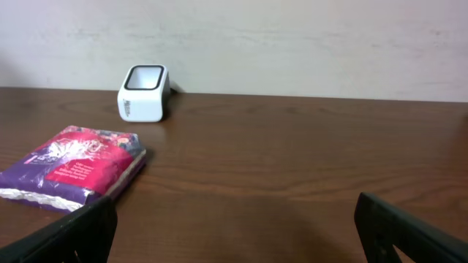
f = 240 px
- If the image were displayed upside down on a monitor, which of the white barcode scanner or the red-and-blue packet at (85, 164) would a viewer see further up the screen?
= the red-and-blue packet
- Starting a slow downward pan at the top of the picture, which would a viewer see before the other: the white barcode scanner or the red-and-blue packet at (85, 164)?
= the white barcode scanner
- Would packing the white barcode scanner away shrink the tally of items left of the gripper in the camera's view?
= yes
